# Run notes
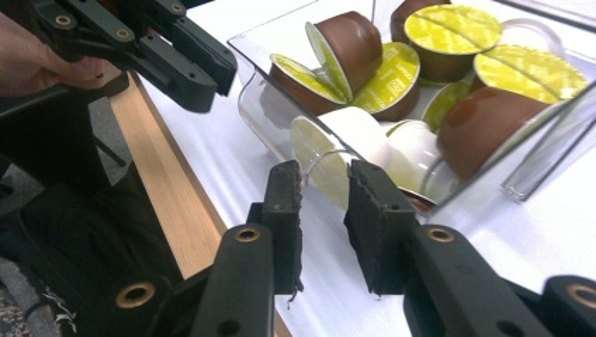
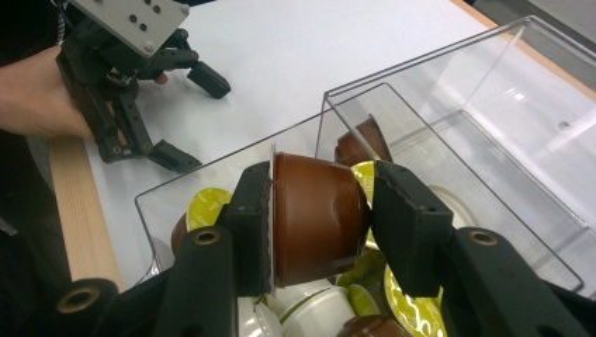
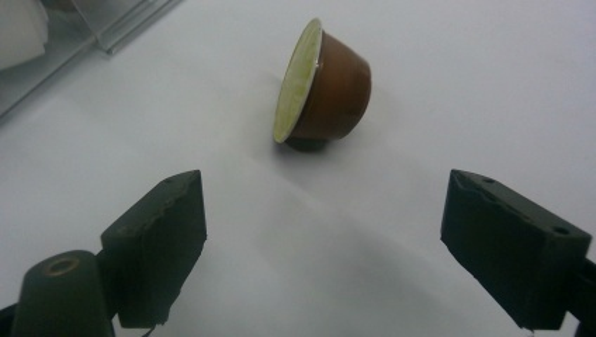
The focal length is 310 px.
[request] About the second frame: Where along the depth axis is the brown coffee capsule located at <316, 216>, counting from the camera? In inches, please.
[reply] 3.4
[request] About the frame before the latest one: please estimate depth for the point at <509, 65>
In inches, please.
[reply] 10.3
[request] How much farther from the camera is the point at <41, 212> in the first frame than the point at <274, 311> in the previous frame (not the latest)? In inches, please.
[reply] 3.5
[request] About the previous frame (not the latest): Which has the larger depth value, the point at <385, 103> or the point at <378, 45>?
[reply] point at <378, 45>
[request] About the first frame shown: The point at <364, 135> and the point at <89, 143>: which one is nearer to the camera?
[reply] point at <364, 135>
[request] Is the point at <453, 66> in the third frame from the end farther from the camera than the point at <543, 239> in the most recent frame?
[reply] yes
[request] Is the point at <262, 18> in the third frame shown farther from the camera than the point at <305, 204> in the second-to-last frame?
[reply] yes
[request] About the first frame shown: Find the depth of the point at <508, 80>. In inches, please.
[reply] 5.9
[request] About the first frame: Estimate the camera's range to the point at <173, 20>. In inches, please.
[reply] 6.5
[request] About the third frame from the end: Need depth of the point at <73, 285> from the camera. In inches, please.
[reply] 8.8
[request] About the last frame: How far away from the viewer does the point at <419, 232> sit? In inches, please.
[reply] 5.3
